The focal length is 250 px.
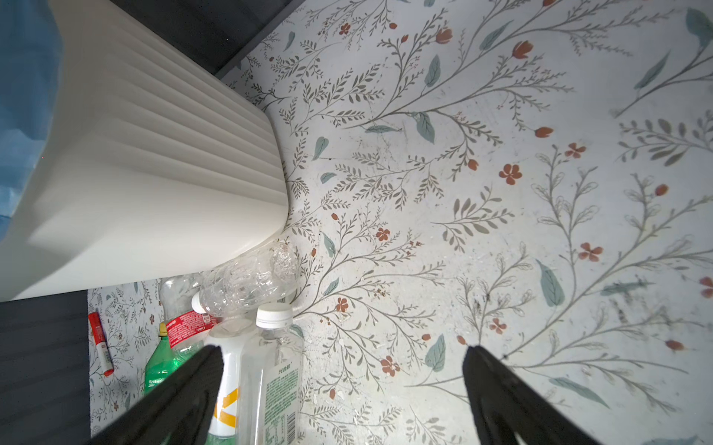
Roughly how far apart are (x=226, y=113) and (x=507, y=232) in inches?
11.56

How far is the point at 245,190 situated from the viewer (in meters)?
0.258

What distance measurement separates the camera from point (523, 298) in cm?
20.6

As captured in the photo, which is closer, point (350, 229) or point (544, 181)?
point (544, 181)

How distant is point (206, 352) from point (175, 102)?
205 millimetres

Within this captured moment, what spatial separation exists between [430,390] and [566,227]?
177 mm

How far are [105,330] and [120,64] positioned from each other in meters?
0.624

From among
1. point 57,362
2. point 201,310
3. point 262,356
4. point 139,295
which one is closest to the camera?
point 262,356

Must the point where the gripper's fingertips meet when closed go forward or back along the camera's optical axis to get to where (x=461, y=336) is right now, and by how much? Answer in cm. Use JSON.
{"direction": "forward", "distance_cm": 13.1}

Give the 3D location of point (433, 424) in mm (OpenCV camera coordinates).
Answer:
(83, 179, 230)

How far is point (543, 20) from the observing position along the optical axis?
216 millimetres

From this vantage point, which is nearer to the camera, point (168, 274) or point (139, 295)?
point (168, 274)

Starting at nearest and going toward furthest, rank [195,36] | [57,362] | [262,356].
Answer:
1. [262,356]
2. [195,36]
3. [57,362]

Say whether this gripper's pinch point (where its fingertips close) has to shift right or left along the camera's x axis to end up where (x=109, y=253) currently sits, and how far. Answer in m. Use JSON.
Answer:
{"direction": "left", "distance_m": 0.168}

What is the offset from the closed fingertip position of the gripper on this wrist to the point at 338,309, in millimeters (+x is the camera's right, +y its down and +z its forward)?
(-6, 48, 193)

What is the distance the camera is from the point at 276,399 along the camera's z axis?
265 mm

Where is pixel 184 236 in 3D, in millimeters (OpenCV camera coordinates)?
(-139, 15, 218)

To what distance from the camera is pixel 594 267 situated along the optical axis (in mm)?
188

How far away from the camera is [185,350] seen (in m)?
0.334

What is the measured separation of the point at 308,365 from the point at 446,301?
181mm

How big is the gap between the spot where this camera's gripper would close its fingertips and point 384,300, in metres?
0.176

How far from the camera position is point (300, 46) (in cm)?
34.6

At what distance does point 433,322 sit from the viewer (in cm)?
23.8

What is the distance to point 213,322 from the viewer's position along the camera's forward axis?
362 mm

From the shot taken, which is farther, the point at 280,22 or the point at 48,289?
the point at 280,22

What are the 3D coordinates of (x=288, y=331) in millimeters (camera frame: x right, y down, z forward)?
(-67, 127, 299)
